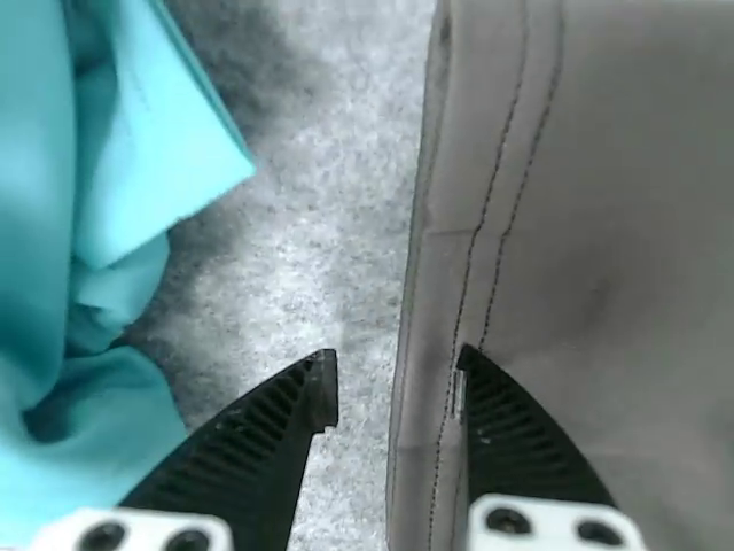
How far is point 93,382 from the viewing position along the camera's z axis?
0.120m

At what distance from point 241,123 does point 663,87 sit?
3.35 inches

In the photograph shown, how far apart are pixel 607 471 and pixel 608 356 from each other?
0.117ft

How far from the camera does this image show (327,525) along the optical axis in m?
0.160

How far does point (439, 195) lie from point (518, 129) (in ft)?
0.067

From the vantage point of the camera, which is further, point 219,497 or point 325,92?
point 325,92

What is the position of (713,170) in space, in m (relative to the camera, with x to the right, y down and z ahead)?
(0.075, -0.021, 0.110)

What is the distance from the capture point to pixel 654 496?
0.143m

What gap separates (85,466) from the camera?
9.9 centimetres

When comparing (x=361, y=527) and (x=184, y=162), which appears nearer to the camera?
(x=184, y=162)

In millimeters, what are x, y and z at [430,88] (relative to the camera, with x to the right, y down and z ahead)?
(15, -36, 105)

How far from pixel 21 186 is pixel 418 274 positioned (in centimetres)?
7.9

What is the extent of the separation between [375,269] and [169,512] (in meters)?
0.066

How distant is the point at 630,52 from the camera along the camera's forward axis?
10.1cm

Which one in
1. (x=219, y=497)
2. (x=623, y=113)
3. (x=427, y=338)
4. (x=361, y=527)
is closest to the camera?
(x=219, y=497)

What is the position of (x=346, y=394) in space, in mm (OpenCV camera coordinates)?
(-2, 33, 139)

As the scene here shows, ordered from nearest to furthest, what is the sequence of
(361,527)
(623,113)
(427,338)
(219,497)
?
(219,497), (623,113), (427,338), (361,527)

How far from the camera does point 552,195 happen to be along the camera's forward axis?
113 mm

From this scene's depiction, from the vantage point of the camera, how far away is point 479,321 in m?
0.125

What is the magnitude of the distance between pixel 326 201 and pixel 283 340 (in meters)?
0.039

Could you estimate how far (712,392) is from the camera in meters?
0.131

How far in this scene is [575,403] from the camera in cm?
13.4
